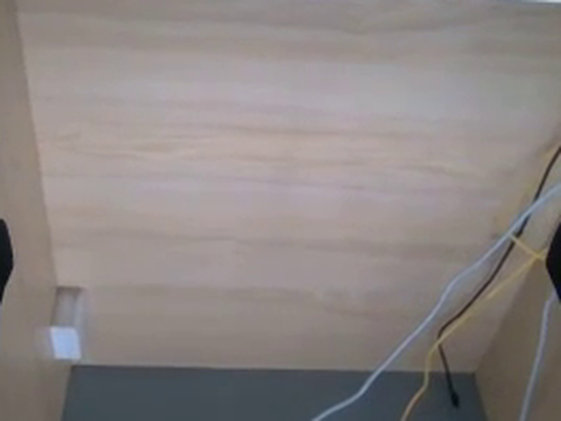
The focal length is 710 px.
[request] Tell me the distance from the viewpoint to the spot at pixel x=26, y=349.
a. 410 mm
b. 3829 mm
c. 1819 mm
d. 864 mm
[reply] d.
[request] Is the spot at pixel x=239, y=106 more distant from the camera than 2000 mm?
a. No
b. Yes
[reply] a.
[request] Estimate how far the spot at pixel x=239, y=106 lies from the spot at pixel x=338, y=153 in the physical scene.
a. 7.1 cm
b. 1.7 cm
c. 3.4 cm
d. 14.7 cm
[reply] d.
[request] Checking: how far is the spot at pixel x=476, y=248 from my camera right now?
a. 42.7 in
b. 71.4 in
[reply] a.
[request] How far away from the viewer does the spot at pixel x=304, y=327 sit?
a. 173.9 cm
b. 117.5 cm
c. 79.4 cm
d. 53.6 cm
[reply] b.
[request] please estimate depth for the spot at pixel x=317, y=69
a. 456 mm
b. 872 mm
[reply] b.
